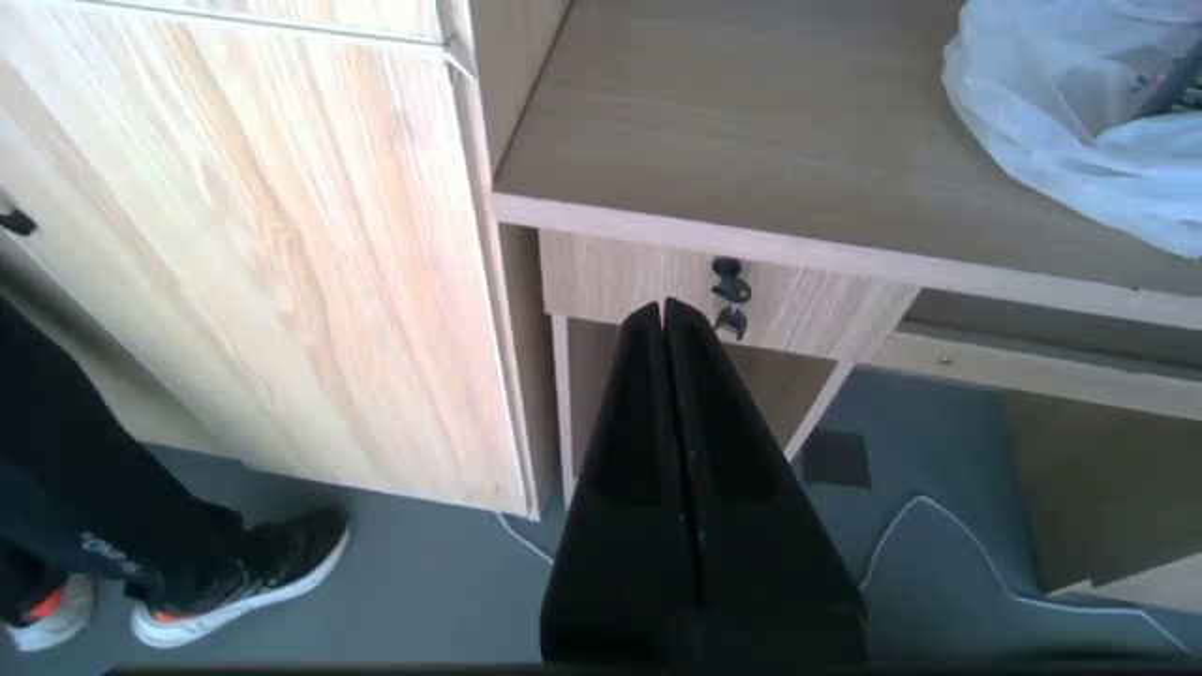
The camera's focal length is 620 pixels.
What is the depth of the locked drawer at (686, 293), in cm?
47.7
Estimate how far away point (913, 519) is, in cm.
100.0
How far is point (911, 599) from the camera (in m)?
0.937
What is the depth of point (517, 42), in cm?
40.7
